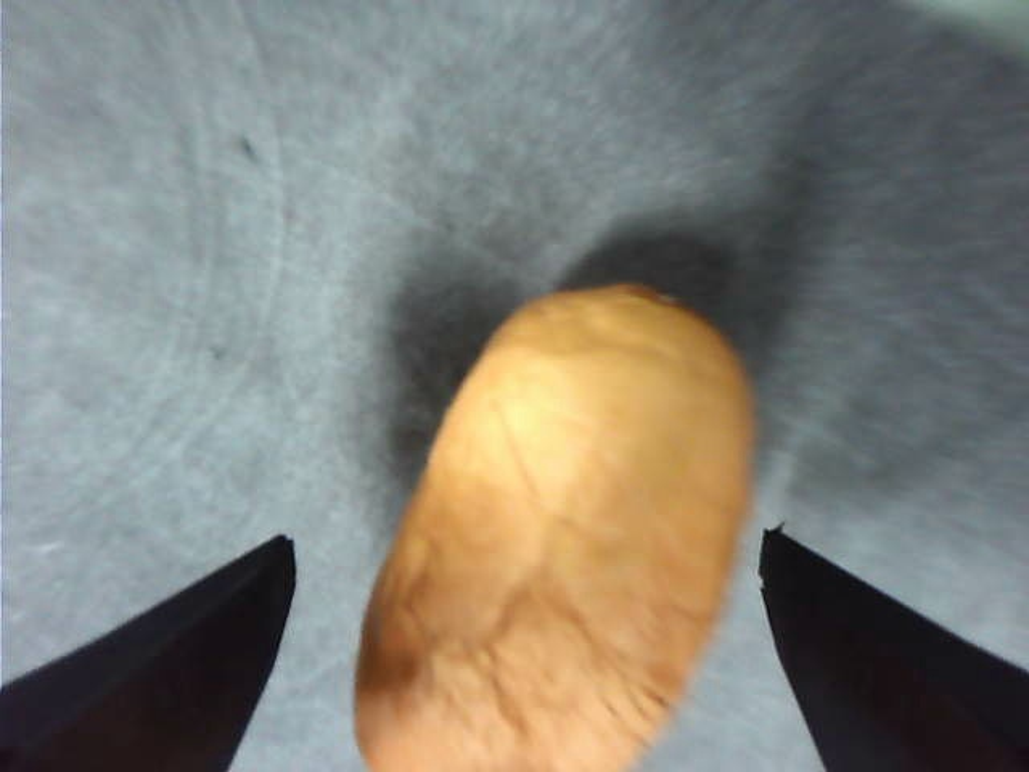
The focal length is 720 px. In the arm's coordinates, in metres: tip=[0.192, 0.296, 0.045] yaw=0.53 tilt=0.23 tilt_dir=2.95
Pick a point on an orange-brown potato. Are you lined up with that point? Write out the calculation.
Orange-brown potato: pixel (563, 549)
Going straight down, the gripper lands at: (533, 558)
Error right in the image: about 0.008 m
Error up in the image: about 0.013 m
Image right, in the arm's axes = (cos(yaw), sin(yaw)) = (cos(0.53), sin(0.53)) = (0.863, 0.506)
Image up, in the arm's axes = (-sin(yaw), cos(yaw)) = (-0.506, 0.863)
Move = error right * image right + error up * image up = 0.008 * (0.863, 0.506) + 0.013 * (-0.506, 0.863) = (0.000, 0.015) m
New position = tip + move = (0.192, 0.296) + (0.000, 0.015) = (0.192, 0.311) m
Length of the move = sqrt(0.000^2 + 0.015^2) = 0.015 m
Lined up (within 0.02 m)? 0.015 < 0.02, so yes
